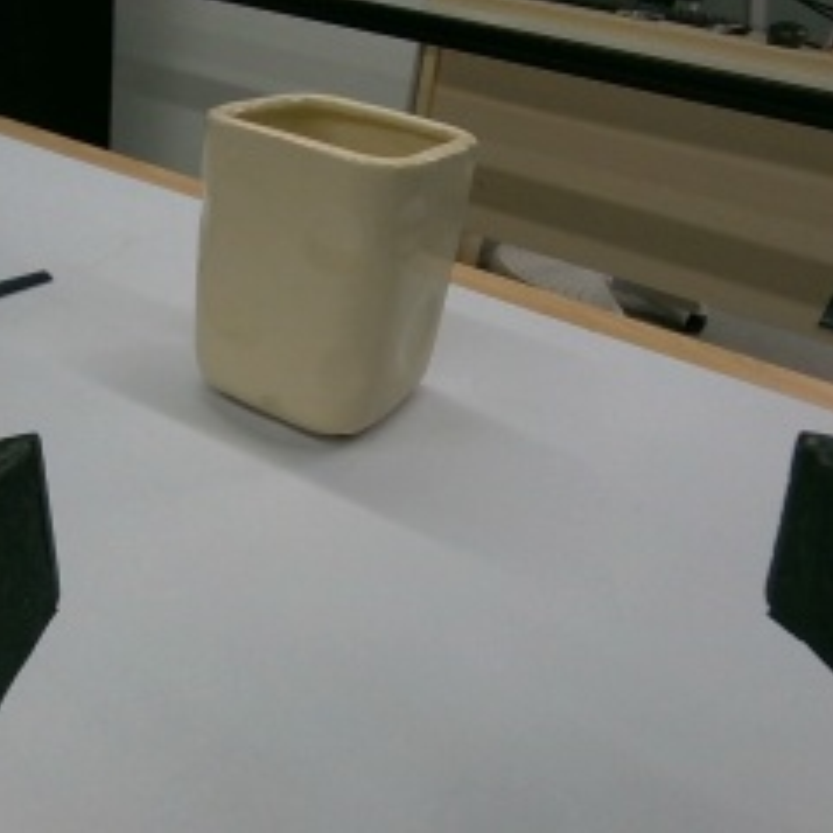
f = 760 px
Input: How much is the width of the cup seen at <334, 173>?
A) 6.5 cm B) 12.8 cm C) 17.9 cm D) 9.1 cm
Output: D
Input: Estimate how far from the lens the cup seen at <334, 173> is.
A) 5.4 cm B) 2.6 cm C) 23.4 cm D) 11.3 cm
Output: C
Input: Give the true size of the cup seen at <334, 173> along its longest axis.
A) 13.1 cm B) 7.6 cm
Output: A
